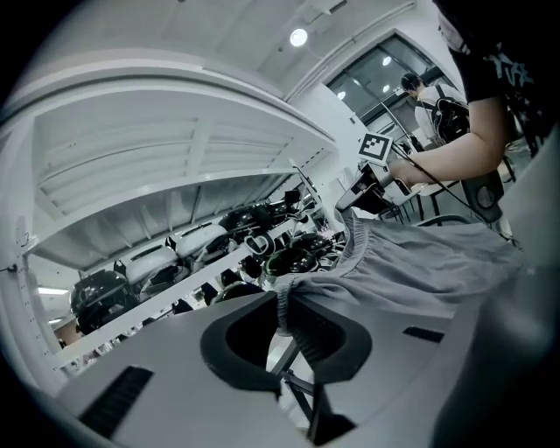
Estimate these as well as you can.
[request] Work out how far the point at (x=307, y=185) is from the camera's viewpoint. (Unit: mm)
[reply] Around 1324 millimeters
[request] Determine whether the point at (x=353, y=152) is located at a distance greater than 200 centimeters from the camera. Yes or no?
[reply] Yes
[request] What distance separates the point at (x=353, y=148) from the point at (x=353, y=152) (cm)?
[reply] Around 14.0 centimeters
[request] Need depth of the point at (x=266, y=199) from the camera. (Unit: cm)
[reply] Around 173.0 centimeters
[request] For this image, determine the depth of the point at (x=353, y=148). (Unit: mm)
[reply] Around 3490 millimeters
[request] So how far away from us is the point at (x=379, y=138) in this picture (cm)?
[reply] Around 20.5 centimeters
